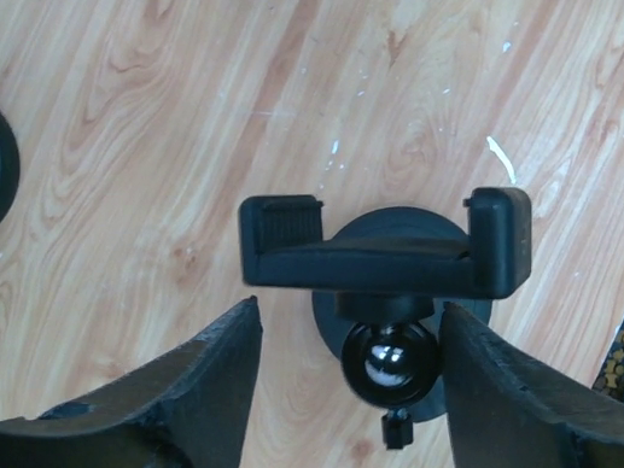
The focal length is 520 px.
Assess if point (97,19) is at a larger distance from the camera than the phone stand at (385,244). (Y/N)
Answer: Y.
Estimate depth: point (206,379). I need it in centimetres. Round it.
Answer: 9 cm.
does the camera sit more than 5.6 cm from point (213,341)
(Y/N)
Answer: Y.
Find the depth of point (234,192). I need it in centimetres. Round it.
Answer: 35 cm.
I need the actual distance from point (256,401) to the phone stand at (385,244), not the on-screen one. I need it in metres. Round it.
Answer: 0.25 m.
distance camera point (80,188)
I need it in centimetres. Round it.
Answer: 37 cm.
